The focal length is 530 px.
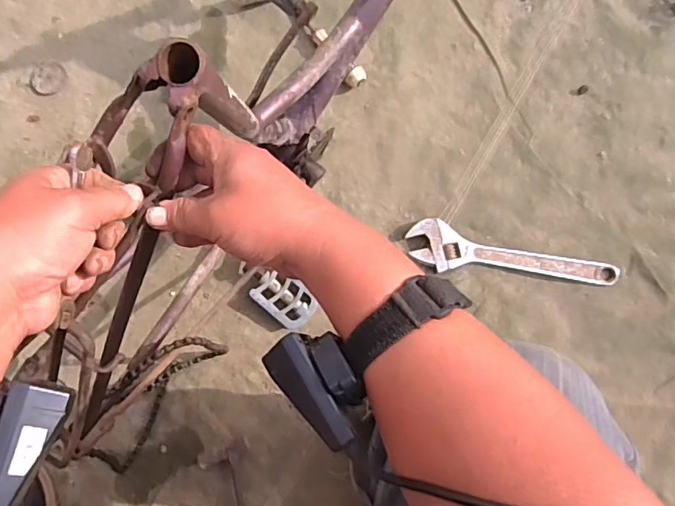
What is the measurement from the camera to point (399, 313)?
0.279 meters

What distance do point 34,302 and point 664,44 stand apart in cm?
91.4

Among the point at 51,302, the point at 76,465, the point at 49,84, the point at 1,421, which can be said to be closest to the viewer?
the point at 1,421

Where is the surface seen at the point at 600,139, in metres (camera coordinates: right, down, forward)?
(0.373, -0.163, 0.799)

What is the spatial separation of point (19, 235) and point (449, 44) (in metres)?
0.737

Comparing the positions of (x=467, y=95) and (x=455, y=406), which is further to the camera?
(x=467, y=95)

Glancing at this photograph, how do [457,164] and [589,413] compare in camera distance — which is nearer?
[589,413]

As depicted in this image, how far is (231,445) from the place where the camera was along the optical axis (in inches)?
28.91

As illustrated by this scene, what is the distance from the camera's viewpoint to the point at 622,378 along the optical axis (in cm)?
75.1

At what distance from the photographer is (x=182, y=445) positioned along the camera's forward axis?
2.463 feet

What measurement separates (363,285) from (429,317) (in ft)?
0.131

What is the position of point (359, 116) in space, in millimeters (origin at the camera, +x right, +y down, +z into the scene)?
(31, -211, 823)

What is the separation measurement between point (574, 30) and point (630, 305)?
0.419 metres

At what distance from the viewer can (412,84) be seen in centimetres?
82.9

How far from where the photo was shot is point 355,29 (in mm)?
622

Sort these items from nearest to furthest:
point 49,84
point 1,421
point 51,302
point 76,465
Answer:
point 1,421
point 51,302
point 76,465
point 49,84

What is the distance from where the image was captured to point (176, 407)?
762 millimetres

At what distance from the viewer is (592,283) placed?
2.587 feet

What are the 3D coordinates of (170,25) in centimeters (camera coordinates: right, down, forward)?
(-27.6, -37.1, 84.1)

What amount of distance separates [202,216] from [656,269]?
70.4 centimetres

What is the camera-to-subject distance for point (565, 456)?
0.236 meters

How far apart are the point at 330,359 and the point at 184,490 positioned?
1.871 ft

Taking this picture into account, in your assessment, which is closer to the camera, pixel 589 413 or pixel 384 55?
pixel 589 413
